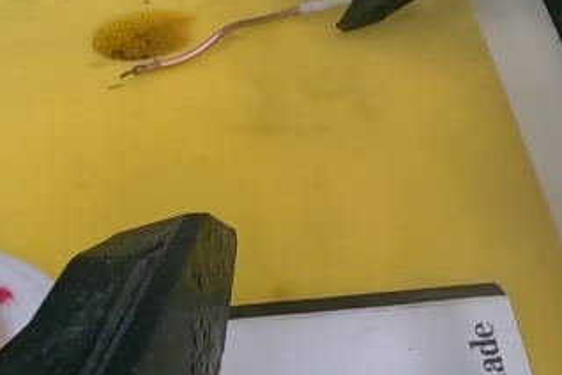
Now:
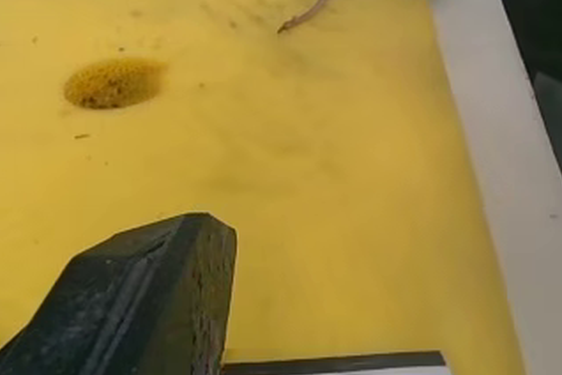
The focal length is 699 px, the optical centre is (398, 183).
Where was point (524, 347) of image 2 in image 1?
out of view
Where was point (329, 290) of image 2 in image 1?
[380, 228]
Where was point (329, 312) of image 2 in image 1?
[382, 248]
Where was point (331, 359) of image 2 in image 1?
[389, 293]
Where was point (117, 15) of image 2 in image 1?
out of view
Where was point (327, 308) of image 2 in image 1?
[379, 245]
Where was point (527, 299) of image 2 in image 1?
out of view
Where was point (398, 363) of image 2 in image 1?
[456, 294]
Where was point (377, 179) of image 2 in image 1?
[416, 121]
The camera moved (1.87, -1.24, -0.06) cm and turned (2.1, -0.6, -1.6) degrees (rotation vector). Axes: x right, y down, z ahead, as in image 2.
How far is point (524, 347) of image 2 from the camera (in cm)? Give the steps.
Same point in image 1: out of view, so can't triangulate
Estimated depth ≈ 22.8 cm
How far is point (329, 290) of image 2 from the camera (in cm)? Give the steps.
Same point in image 1: (380, 228)
Lens distortion: small
Without the rotation = (380, 228) rotated by (-2.1, 0.6, 1.6) degrees = (386, 253)
Parallax in x = 386 − 329 = 57 px
Pixels from centre = 386 − 398 = -12 px
Depth = (focal length × move right − pixels from centre × move ahead) ÷ parallax = (699 × 1.87 − (-12) × (-0.06)) ÷ 57 = (1307.13 − 0.72) ÷ 57 = 1306.41 ÷ 57 = 22.9 cm
